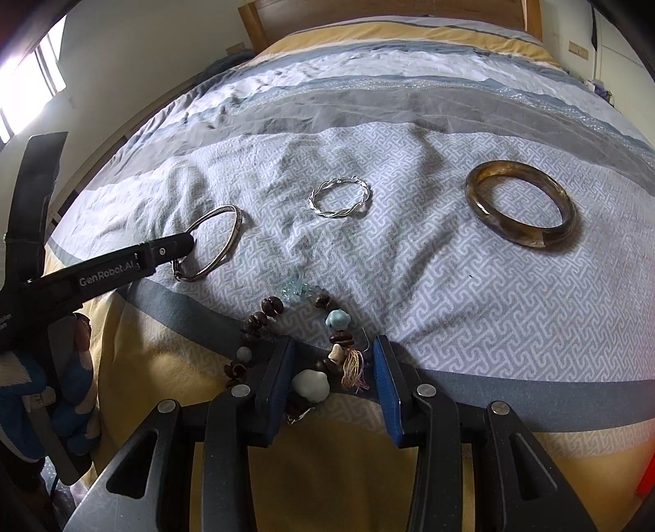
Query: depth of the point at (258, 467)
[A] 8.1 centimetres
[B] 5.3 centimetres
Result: A
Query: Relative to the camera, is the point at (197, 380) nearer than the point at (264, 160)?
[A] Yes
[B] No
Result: A
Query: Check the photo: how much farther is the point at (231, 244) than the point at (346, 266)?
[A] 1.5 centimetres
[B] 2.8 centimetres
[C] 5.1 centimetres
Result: B
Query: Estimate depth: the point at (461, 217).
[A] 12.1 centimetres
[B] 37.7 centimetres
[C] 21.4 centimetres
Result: A
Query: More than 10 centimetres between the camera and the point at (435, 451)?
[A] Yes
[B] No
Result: B
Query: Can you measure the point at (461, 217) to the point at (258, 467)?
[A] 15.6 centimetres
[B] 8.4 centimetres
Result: A
